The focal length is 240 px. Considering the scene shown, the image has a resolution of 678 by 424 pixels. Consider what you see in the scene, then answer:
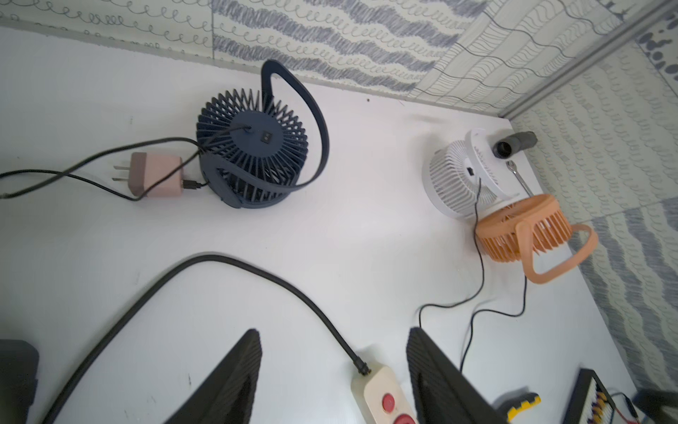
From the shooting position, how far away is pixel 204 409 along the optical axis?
0.059 metres

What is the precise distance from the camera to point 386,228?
0.388m

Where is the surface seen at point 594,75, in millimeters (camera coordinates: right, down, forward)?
(632, -299, 576)

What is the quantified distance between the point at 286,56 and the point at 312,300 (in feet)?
1.195

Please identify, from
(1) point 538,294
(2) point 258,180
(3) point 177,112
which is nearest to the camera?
(2) point 258,180

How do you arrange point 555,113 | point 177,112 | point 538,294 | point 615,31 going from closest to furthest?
point 177,112 < point 538,294 < point 615,31 < point 555,113

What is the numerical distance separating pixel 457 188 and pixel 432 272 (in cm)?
14.3

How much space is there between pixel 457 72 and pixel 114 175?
633 millimetres

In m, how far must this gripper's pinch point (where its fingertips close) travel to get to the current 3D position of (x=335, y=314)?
0.226

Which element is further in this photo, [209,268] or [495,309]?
[495,309]

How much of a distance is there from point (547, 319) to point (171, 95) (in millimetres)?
751

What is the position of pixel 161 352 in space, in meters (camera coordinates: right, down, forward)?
(-0.165, 0.130, 0.227)

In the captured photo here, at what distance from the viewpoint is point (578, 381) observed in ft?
1.468

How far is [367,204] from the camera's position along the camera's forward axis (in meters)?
0.390

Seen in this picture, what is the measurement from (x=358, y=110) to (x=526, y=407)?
0.529 metres

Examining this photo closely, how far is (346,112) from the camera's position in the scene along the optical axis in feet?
1.450

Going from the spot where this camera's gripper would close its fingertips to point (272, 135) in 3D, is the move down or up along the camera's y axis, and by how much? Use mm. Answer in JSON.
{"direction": "up", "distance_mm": 129}

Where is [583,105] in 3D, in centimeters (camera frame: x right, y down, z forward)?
(62.4, -23.8, 59.5)

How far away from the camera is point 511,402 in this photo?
14.22 inches

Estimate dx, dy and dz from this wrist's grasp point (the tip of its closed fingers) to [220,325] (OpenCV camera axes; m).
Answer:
(-0.122, 0.068, 0.158)

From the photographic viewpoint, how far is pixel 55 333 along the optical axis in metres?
0.204

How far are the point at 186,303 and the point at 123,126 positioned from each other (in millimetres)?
210

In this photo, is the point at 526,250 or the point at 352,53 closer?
the point at 526,250

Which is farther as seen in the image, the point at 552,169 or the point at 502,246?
the point at 552,169

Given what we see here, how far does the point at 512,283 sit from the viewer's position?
1.542ft

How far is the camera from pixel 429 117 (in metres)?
0.550

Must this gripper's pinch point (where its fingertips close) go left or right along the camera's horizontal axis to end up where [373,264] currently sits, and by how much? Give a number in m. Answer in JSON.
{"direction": "right", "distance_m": 0.058}
